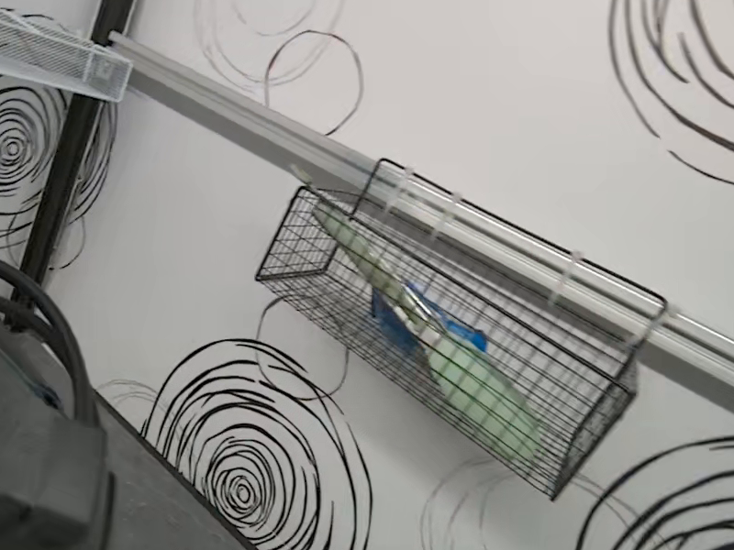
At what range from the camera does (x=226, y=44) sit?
0.746 m

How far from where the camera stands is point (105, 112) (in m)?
0.827

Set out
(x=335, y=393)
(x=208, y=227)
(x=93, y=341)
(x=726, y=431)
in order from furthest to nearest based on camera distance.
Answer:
(x=93, y=341) → (x=208, y=227) → (x=335, y=393) → (x=726, y=431)

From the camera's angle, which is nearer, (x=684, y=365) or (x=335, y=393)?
(x=684, y=365)

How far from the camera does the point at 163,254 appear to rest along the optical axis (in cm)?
80.0

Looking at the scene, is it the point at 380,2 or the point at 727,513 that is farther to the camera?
the point at 380,2

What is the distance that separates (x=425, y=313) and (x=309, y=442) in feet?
0.990

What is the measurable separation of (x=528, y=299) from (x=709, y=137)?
17.6 cm

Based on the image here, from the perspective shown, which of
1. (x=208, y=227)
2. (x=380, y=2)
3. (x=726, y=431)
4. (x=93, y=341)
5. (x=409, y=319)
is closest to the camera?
(x=409, y=319)

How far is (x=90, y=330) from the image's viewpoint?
0.841 metres

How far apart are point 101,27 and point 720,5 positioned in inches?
25.38

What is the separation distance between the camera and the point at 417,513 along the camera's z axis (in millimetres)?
696

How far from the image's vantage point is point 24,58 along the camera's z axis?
0.625 meters

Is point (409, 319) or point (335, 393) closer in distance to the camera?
point (409, 319)

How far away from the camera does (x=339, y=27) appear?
69.5cm

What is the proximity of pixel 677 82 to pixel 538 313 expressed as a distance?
0.672ft

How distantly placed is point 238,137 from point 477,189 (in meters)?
0.288

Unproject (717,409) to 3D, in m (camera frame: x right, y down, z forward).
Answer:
(0.264, 0.101, 0.609)

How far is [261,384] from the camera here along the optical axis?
755 millimetres

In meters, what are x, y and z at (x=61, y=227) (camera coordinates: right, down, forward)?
(-0.452, -0.067, 0.836)

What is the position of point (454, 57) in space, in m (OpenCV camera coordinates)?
(0.075, -0.200, 0.655)

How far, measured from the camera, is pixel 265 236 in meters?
0.747

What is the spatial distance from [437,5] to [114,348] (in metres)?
0.575
